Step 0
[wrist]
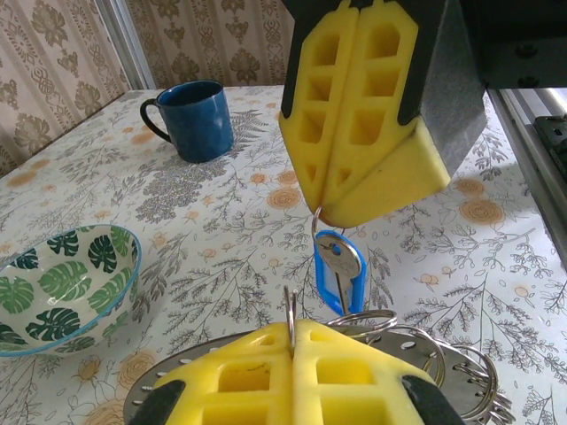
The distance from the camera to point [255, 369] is 72 mm.
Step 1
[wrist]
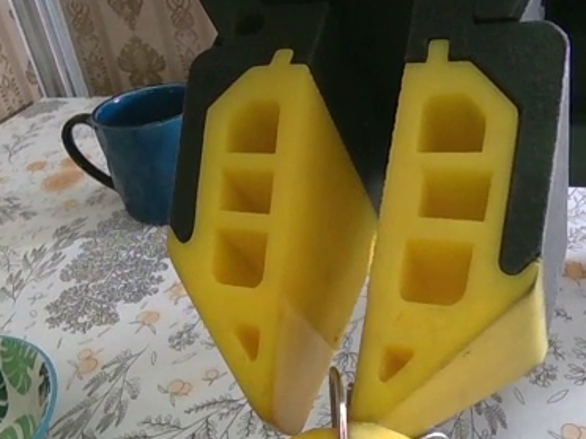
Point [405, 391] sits 91 mm from the camera.
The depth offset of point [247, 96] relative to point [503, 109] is 21 mm.
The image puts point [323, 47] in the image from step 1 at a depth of 116 mm.
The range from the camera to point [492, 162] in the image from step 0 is 397 mm.
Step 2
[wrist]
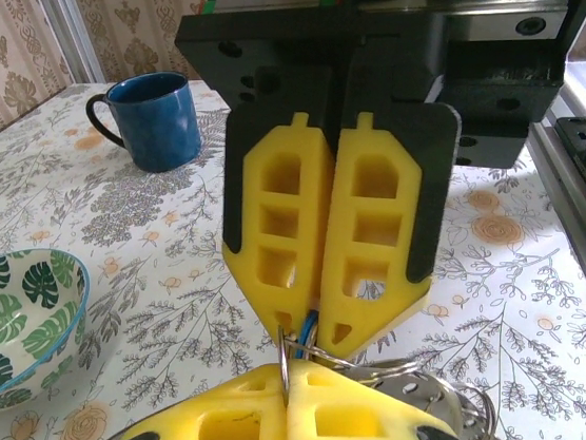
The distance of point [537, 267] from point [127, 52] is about 738 mm.
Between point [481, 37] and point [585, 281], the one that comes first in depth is point [481, 37].
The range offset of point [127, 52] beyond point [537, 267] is 437 mm.
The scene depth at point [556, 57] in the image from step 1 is 91 mm.
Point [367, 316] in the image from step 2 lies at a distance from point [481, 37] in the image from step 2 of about 73 mm.
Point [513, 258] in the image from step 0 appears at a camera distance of 290 mm.
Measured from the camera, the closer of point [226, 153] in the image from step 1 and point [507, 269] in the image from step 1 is point [507, 269] in the image from step 1.
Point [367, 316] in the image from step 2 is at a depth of 98 mm.
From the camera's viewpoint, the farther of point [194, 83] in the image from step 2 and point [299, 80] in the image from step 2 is point [194, 83] in the image from step 2.
